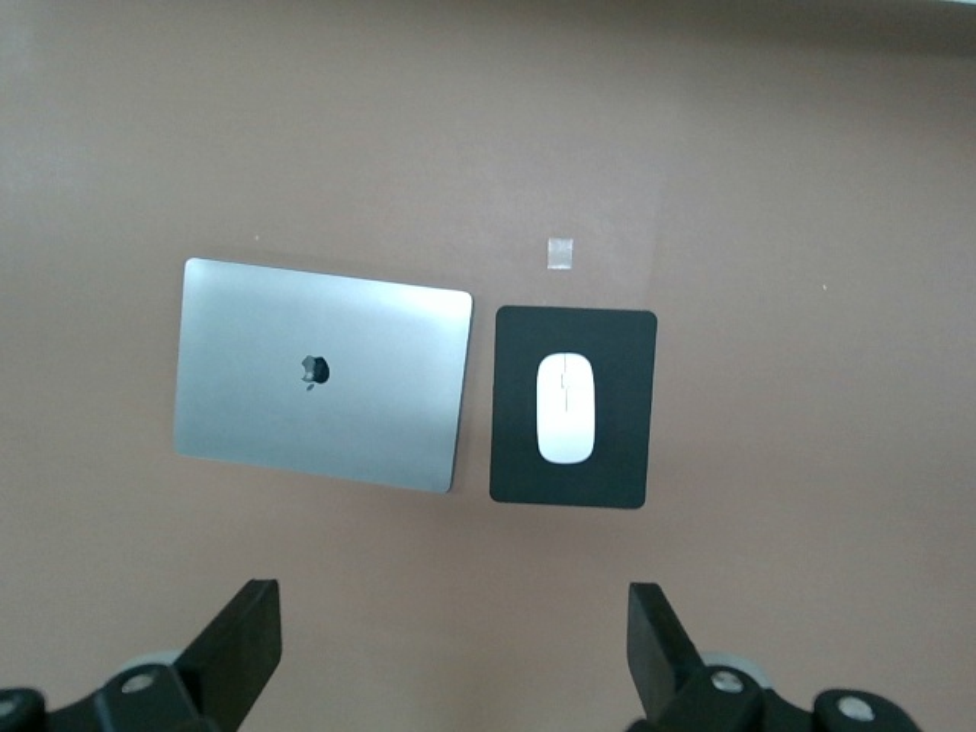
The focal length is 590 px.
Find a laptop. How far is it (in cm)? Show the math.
Position in the image: (324, 374)
Endpoints: (178, 357), (461, 393)
Apparent size = sqrt((461 - 178)^2 + (393 - 357)^2) = 285 px
Physical size: about 30.6 cm
Depth = focal length * physical size / apparent size = 590 * 30.6 / 285 = 63.3 cm
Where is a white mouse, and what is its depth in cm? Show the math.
Position in the image: (565, 380)
Endpoints: (565, 353), (565, 464)
Apparent size = 464 - 353 = 111 px
Physical size: about 11.6 cm
Depth = focal length * physical size / apparent size = 590 * 11.6 / 111 = 61.7 cm
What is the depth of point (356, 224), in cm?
60.7
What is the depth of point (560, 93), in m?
0.58
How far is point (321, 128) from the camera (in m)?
0.60
